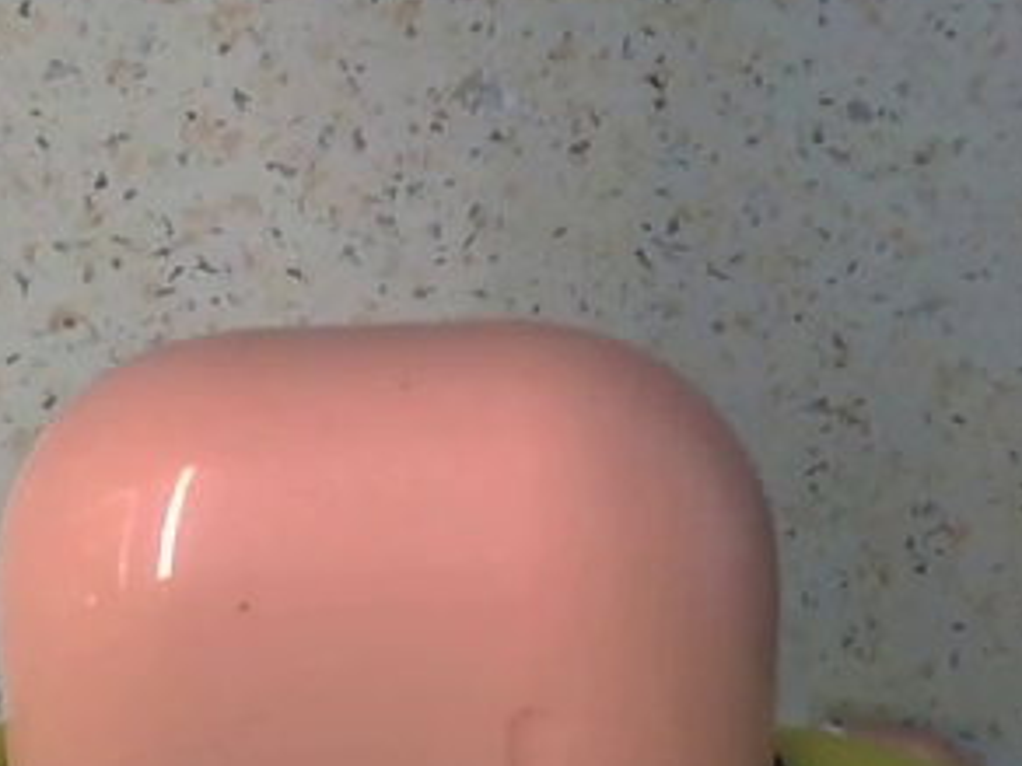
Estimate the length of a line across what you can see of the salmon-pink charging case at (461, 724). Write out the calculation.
Actual size ≈ 4.2 cm
Edges: (8, 724), (771, 724)
Size in pixels = 771 − 8 = 763 px
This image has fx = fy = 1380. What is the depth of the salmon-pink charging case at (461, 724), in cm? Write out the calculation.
Distance = focal length × actual size ÷ size in pixels = 1380 × 4.2 ÷ 763 = 7.6 cm
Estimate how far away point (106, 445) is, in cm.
7.3
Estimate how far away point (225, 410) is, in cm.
7.4
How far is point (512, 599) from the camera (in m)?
0.07
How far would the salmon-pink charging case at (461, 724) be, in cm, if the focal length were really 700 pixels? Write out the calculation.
Distance = focal length × actual size ÷ size in pixels = 700 × 4.2 ÷ 763 = 3.9 cm
